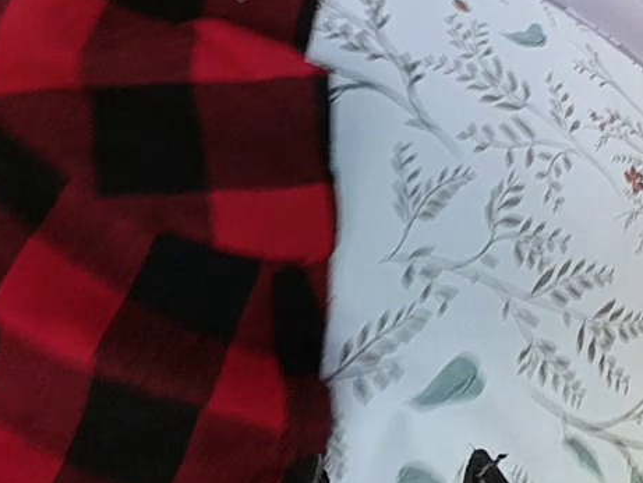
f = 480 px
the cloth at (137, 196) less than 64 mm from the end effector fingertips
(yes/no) No.
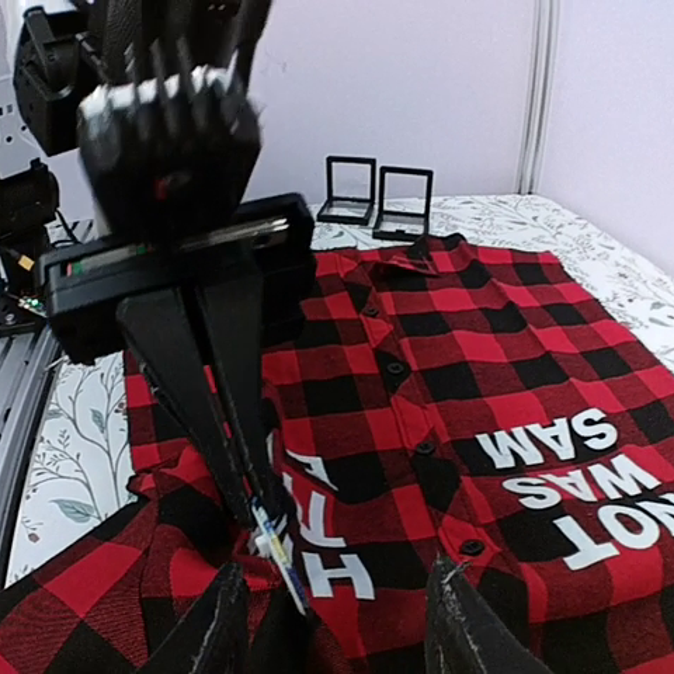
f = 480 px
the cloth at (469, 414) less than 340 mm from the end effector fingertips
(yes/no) Yes.
